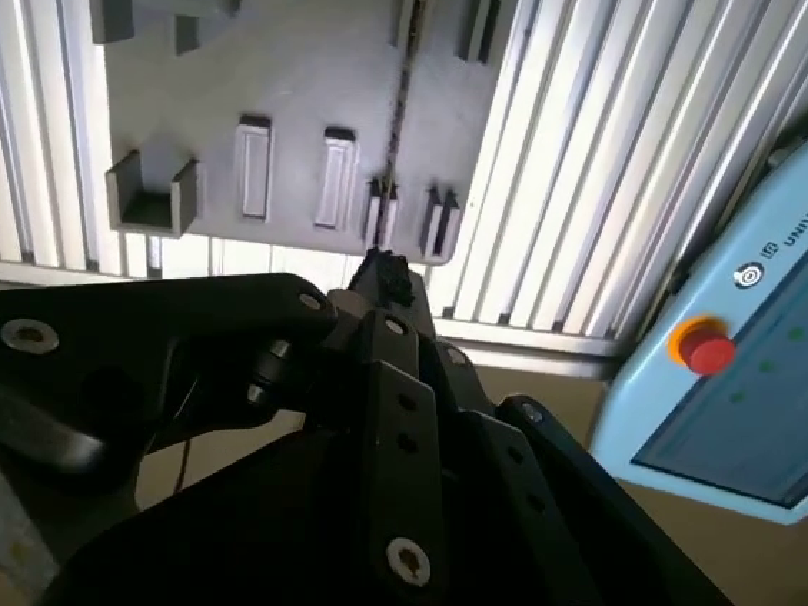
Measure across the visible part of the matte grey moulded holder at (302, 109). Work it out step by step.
Actual span ≈ 21.0 cm
Edges: (110, 117), (486, 117)
Span in pixels = 486 − 110 = 376 px
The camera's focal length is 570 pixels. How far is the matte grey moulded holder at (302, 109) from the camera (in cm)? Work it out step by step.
Distance from the camera = focal length × actual span / span in pixels = 570 × 21.0 / 376 = 31.8 cm
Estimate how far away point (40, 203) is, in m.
0.34
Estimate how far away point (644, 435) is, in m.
0.40
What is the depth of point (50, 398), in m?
0.07
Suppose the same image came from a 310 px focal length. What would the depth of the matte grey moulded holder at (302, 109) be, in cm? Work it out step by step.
Distance from the camera = focal length × actual span / span in pixels = 310 × 21.0 / 376 = 17.3 cm
